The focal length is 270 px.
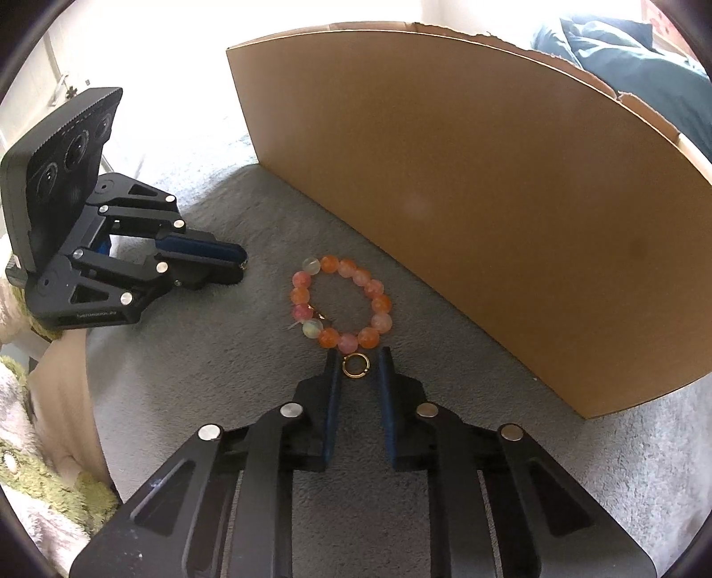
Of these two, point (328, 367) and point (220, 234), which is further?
point (220, 234)

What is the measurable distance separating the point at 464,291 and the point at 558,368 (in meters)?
0.05

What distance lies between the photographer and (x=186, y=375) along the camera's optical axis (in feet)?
0.36

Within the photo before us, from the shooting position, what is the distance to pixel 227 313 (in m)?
0.13

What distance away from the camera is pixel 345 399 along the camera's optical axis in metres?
0.11

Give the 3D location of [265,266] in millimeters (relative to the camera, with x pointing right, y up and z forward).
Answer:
(-55, 15, 147)

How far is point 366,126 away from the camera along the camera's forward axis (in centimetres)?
8.6

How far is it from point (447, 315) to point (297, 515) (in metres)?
0.11

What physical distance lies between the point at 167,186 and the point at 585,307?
0.32m

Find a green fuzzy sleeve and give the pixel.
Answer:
(40,489)

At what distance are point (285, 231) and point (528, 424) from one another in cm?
16.6

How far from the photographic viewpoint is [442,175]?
78 millimetres

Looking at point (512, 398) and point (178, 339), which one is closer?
point (512, 398)

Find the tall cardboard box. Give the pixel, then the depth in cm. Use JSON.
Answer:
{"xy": [489, 200], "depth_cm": 7.0}

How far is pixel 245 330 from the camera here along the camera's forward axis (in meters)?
0.12

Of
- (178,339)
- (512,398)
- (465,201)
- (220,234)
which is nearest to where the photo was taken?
(465,201)

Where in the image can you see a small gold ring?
(354, 366)

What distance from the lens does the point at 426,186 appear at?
3.42 inches

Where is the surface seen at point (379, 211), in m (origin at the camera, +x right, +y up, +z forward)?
(0.008, 0.037, 0.121)

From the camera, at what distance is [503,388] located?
0.10m
